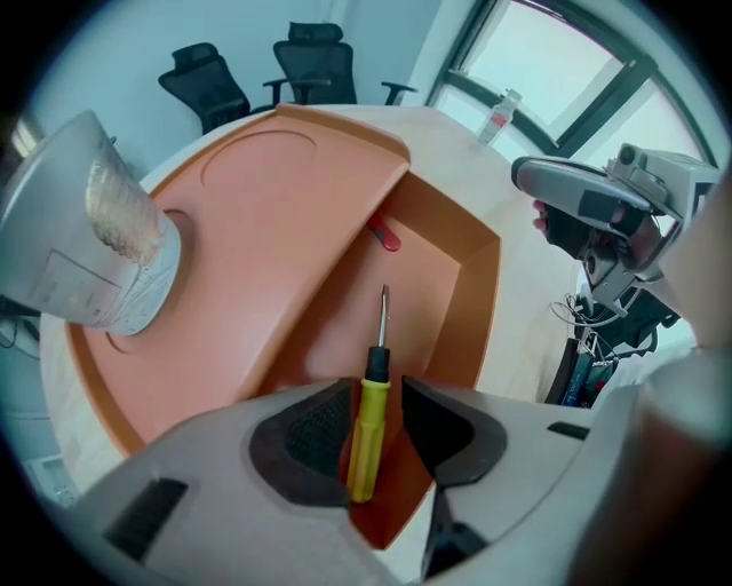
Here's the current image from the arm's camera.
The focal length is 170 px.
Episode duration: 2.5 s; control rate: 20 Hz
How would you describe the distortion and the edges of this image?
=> Fisheye distortion with dark corners
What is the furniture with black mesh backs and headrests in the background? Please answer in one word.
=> Chairs
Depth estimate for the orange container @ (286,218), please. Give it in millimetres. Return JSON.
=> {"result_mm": 75}
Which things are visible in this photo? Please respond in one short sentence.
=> The photo shows a yellow-handled screwdriver, an orange box with a sliding lid, robotic grippers, two office chairs, a bottle and windows on a light tabletop.
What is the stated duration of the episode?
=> 2.5 s
